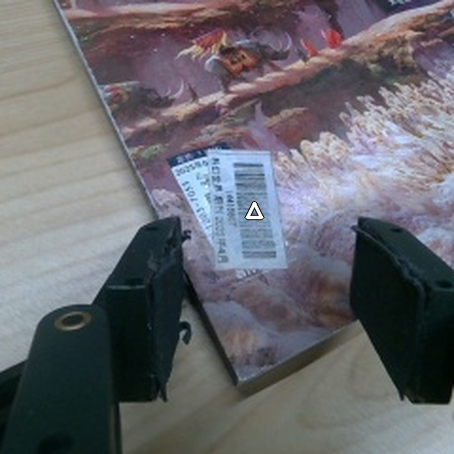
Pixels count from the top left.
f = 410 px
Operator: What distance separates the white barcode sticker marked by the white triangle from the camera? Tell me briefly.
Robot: Depth: 10.9 centimeters.
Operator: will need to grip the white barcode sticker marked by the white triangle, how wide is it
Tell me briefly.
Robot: roughly 1.8 centimeters
